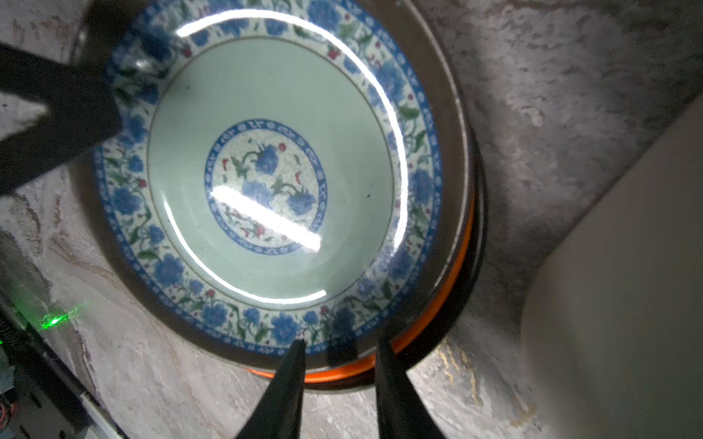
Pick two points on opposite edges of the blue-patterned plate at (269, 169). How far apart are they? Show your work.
Actual size ≈ 13.8 cm
Opposite edges: (97, 178), (441, 178)
Apparent size = 441 - 97 = 344 px
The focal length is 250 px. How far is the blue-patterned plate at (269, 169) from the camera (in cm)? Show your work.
Distance from the camera = focal length × actual size / apparent size = 250 × 13.8 / 344 = 10.0 cm
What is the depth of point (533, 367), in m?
0.10
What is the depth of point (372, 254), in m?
0.10
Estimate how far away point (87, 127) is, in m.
0.07
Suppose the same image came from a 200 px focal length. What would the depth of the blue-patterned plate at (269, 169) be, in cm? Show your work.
Distance from the camera = focal length × actual size / apparent size = 200 × 13.8 / 344 = 8.0 cm
